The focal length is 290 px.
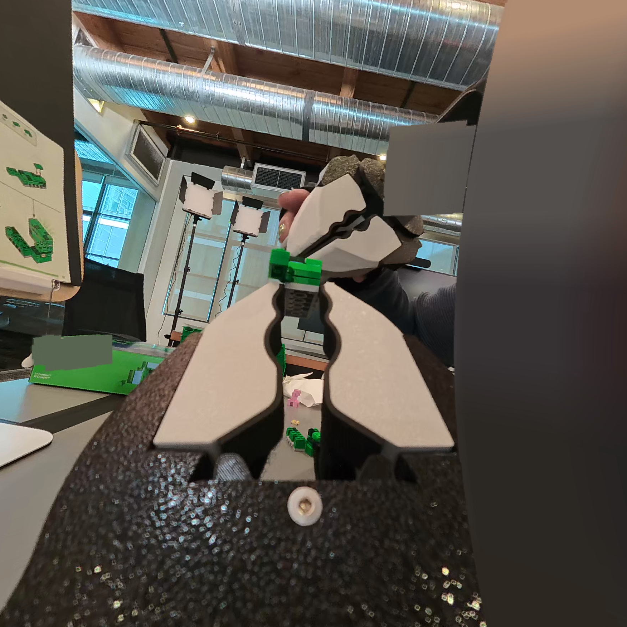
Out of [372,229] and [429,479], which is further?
[372,229]

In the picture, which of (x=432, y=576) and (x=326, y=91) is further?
(x=326, y=91)

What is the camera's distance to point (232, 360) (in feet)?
0.276

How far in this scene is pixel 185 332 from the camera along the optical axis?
76.0 cm

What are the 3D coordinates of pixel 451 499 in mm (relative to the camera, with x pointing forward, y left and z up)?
(56, -26, -35)

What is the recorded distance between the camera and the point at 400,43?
186.4cm

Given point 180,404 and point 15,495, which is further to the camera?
point 15,495

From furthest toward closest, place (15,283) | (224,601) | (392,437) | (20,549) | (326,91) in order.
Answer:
(326,91)
(15,283)
(20,549)
(392,437)
(224,601)

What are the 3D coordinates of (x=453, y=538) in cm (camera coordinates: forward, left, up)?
(4.8, -2.2, -3.6)

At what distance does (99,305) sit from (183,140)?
4.004 meters

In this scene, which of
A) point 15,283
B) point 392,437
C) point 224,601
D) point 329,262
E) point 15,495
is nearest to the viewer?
point 224,601

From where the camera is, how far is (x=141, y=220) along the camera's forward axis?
162.74 inches

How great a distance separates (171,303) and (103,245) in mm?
1454

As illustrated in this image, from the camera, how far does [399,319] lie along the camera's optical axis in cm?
38.1

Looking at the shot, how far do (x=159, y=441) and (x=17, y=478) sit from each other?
11.70 inches

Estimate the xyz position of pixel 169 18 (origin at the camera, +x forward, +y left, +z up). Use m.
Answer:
(1.895, 0.997, 2.046)

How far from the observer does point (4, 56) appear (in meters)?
0.280

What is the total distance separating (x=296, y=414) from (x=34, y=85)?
64.0 centimetres

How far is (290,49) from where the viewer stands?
78.82 inches

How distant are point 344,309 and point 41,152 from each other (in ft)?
1.420

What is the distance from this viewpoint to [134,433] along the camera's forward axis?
0.064 meters

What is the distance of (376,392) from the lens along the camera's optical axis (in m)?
0.076

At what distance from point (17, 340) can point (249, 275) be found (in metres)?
2.827
